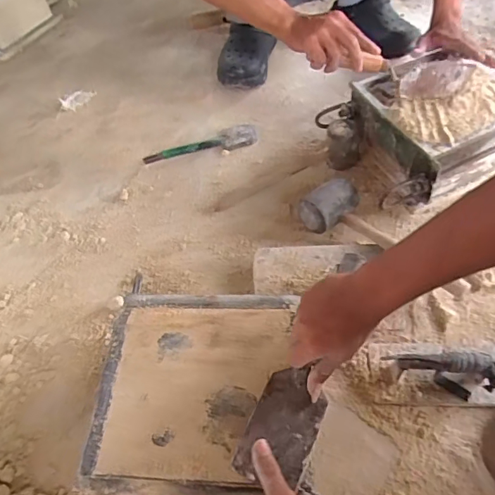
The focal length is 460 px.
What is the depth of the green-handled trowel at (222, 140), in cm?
94.8
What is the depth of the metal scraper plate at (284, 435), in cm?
48.0
